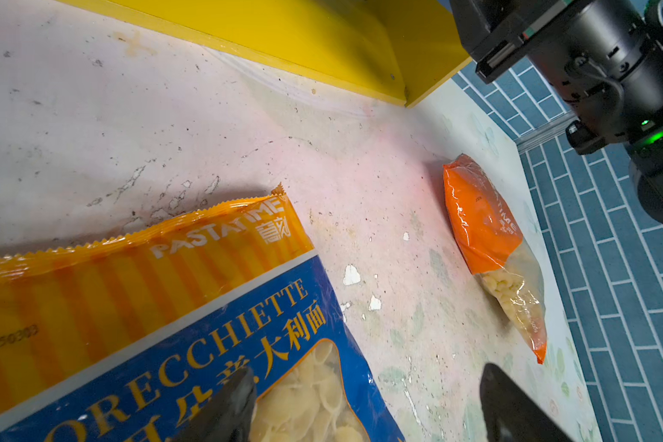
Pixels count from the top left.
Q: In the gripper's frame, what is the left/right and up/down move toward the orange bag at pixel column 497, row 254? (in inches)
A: 7.3 right, 5.4 down
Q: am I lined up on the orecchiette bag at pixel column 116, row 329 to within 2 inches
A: no
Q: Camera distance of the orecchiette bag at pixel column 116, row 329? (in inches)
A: 4.8
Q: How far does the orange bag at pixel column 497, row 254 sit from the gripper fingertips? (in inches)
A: 13.8
